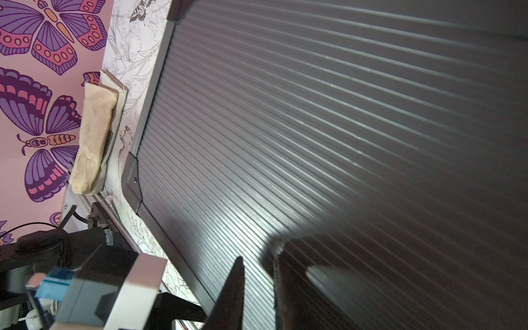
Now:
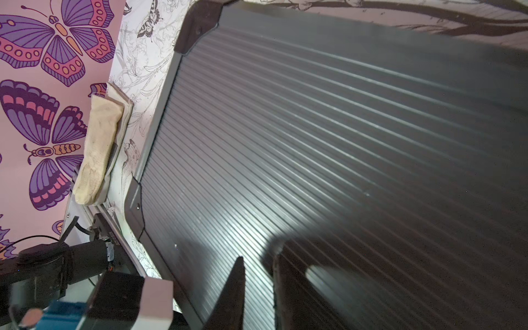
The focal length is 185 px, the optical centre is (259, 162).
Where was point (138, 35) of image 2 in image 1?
[130, 20]
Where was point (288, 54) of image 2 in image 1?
[281, 10]
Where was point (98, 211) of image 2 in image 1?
[96, 200]
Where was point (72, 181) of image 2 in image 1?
[68, 173]
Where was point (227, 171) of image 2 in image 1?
[223, 134]
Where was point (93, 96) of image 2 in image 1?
[86, 84]
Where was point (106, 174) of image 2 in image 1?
[102, 162]
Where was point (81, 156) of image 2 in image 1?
[76, 147]
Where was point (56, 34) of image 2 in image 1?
[46, 19]
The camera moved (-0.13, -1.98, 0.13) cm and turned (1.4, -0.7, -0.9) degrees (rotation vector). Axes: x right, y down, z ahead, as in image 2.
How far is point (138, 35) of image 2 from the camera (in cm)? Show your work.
Same point in image 1: (130, 20)
Lens distortion: small, but non-square pixels can throw off triangulation
Estimated depth ≈ 39.3 cm
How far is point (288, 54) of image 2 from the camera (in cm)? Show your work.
Same point in image 1: (281, 10)
Lens distortion: small, but non-square pixels can throw off triangulation
Estimated depth ≈ 10.1 cm
